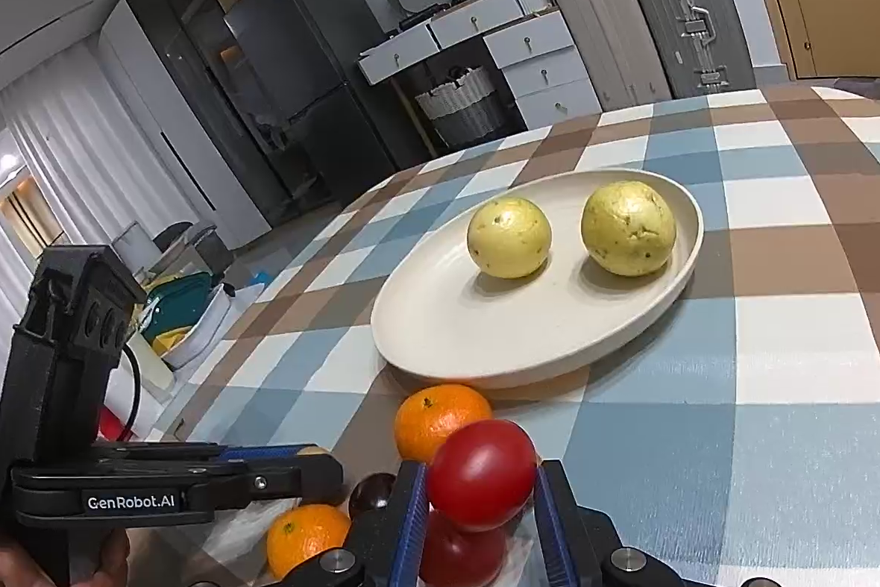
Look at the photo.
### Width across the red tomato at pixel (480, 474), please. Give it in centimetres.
2.6 centimetres

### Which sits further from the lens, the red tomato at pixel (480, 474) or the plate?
the plate

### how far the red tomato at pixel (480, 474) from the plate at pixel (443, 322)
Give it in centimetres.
17.5 centimetres

